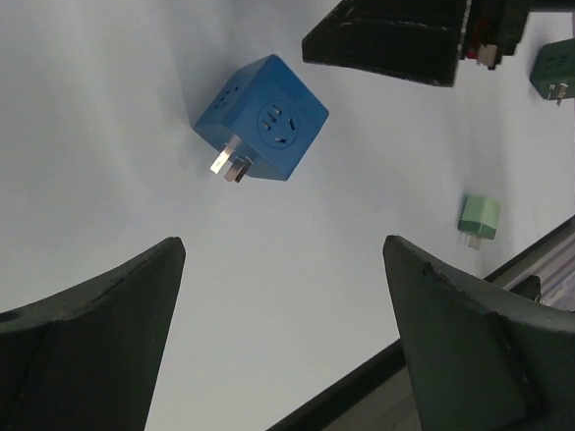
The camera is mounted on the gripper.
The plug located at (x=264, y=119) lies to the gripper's left.
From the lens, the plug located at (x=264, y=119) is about 24.3 cm away.
